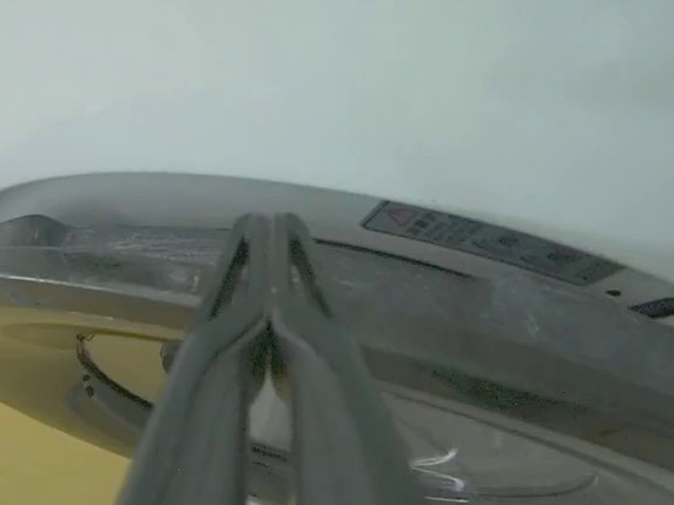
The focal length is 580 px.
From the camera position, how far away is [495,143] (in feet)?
0.475

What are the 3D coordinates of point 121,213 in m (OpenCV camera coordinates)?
(-0.070, -0.012, 0.181)

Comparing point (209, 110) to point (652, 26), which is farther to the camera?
point (209, 110)

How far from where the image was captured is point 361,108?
14.3 cm

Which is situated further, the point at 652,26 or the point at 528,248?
the point at 528,248

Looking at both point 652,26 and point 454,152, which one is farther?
point 454,152

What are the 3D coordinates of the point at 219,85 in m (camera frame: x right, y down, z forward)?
(-0.030, -0.043, 0.144)

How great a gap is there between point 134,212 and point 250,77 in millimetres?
67

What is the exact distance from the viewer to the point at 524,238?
167 mm

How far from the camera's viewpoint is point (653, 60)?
4.68 inches

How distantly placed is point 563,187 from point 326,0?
2.98 inches

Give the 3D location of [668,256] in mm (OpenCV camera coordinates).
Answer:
(87, 0, 166)

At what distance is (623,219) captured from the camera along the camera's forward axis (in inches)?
6.19

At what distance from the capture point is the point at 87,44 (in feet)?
0.465

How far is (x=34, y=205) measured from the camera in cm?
19.5

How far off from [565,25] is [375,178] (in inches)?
2.40

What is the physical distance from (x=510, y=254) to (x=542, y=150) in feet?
0.116

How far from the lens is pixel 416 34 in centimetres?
12.4

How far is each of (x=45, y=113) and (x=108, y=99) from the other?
28 millimetres

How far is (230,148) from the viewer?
0.534 ft

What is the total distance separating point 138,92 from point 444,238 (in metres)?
0.094
